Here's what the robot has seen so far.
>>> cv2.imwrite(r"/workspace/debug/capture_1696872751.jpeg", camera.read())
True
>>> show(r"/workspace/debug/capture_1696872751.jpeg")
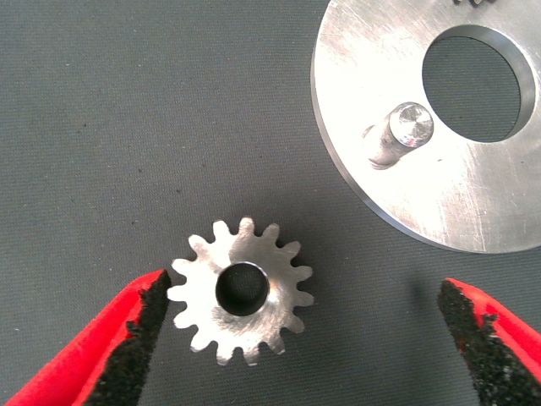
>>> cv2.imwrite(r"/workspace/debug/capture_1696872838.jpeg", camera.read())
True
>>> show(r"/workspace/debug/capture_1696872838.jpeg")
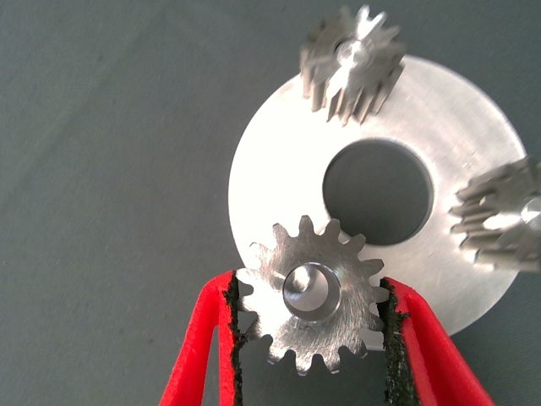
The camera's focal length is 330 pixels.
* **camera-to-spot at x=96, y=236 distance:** 15.7 centimeters
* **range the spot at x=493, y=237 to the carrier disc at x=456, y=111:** 6.3 centimeters
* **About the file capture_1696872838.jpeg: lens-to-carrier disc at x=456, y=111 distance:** 15.0 centimeters
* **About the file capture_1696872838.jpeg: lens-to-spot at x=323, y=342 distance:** 8.1 centimeters
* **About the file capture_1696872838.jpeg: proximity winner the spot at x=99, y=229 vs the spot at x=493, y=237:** the spot at x=493, y=237
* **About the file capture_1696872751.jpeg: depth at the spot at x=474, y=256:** 12.7 centimeters
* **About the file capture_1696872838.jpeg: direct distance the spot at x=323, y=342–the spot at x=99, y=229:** 12.6 centimeters
